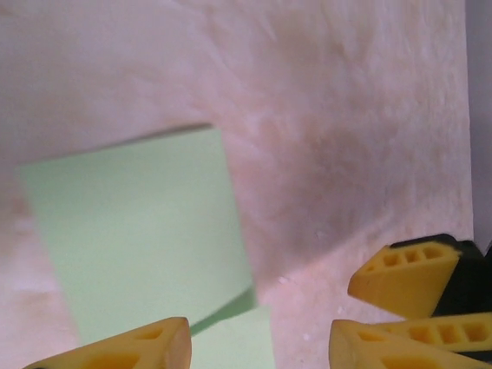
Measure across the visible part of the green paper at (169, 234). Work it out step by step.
Physical span: about 9.9 cm
Edges: (51, 260), (237, 220)
Span in pixels = sqrt((237 - 51)^2 + (260 - 220)^2) = 190 px
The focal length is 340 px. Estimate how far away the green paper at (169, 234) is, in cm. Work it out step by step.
Distance from the camera = focal length * physical span / span in pixels = 340 * 9.9 / 190 = 17.7 cm
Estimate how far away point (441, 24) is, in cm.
45.2
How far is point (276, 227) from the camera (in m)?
0.23
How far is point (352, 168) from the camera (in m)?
0.30
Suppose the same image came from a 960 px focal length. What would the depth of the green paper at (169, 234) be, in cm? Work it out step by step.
Distance from the camera = focal length * physical span / span in pixels = 960 * 9.9 / 190 = 50.0 cm
